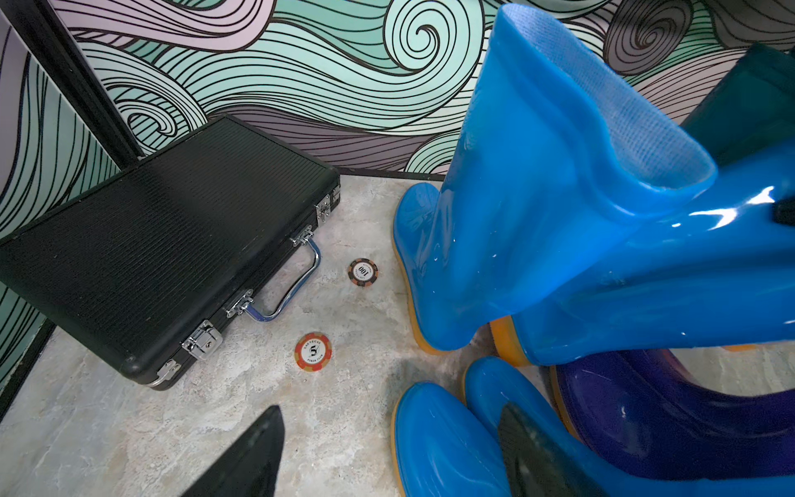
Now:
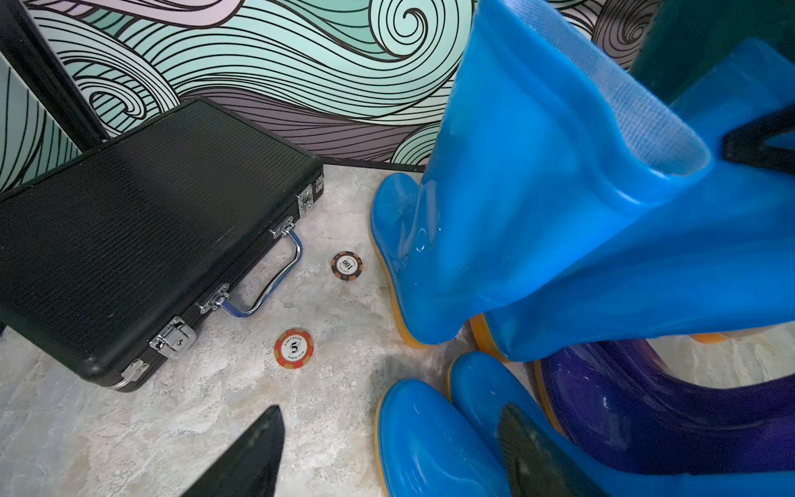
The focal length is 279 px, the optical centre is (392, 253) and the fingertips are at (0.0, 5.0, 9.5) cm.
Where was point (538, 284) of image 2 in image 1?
[543, 293]
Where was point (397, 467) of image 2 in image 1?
[413, 469]
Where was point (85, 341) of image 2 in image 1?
[125, 342]
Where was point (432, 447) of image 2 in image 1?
[448, 449]
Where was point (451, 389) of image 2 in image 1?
[466, 393]
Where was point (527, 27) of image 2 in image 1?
[533, 47]
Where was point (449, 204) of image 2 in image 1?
[462, 215]
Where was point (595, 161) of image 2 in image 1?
[591, 175]
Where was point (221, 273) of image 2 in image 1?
[246, 279]
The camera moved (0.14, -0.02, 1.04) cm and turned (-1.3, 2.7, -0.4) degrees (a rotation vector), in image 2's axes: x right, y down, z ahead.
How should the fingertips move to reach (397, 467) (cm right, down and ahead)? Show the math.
Same point in image 1: (413, 469)
Lens distortion: small
Corrected for the turn = (413, 469) rotated by (1.3, -2.7, 0.4) degrees = (398, 459)
Shift in y = 459 - 467 = -8 px, too small to triangulate
Depth by eye ≈ 22.9 cm
Right of the camera ≈ 0.4 cm
Down from the camera ≈ 16.4 cm
Offset = (right, down, depth) - fingertips = (0.4, 16.4, 22.9) - (0.0, 5.0, 9.5) = (0.4, 11.4, 13.4) cm
Would closing now pinch that exact spot? no
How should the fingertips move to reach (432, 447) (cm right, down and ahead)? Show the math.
Same point in image 1: (448, 449)
Lens distortion: small
Corrected for the turn = (448, 449) rotated by (1.3, -2.7, 0.4) degrees = (432, 438)
Shift in y = 438 - 447 = -9 px, too small to triangulate
Depth by eye ≈ 23.5 cm
Right of the camera ≈ 3.4 cm
Down from the camera ≈ 15.3 cm
Offset = (right, down, depth) - fingertips = (3.4, 15.3, 23.5) - (0.0, 5.0, 9.5) = (3.4, 10.3, 14.0) cm
Would closing now pinch that exact spot? no
